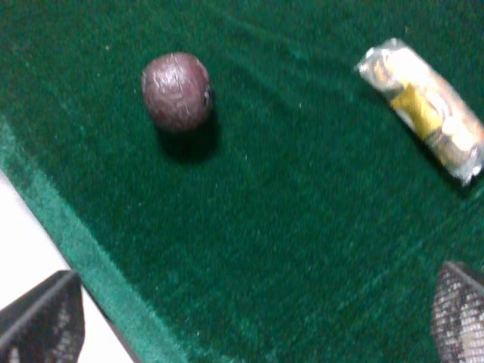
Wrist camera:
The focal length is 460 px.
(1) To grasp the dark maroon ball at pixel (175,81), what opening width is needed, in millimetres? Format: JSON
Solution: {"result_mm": 51}
